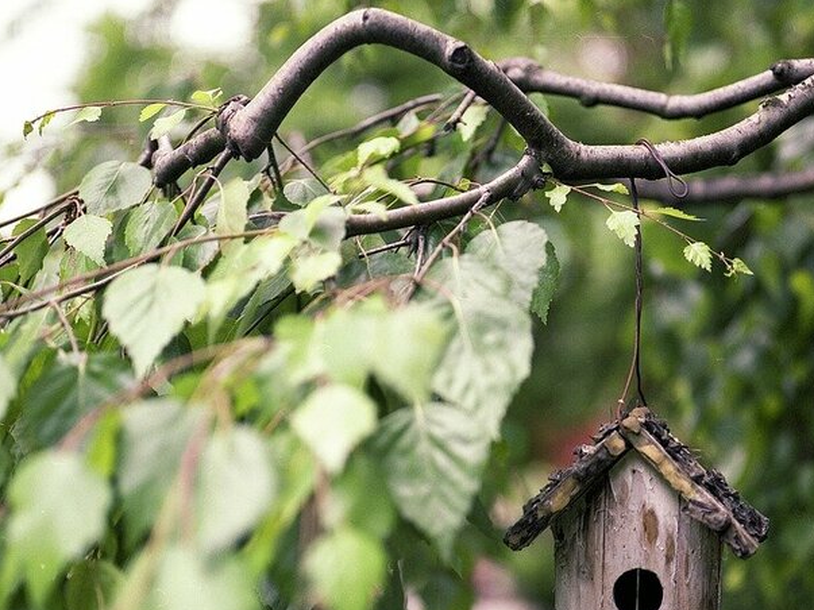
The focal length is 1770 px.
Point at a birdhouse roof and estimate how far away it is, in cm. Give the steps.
Location: (667, 464)
Endpoints: (551, 475), (767, 518)
Size in pixels = √((767 - 551)² + (518 - 475)²) = 220 px
Physical size ≈ 13.4 cm
Depth = focal length × physical size / size in pixels = 1770 × 13.4 / 220 = 107.8 cm
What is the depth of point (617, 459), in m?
1.090
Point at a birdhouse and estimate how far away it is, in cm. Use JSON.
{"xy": [637, 567], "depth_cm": 109.6}
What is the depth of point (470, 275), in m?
0.864
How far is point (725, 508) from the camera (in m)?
1.071
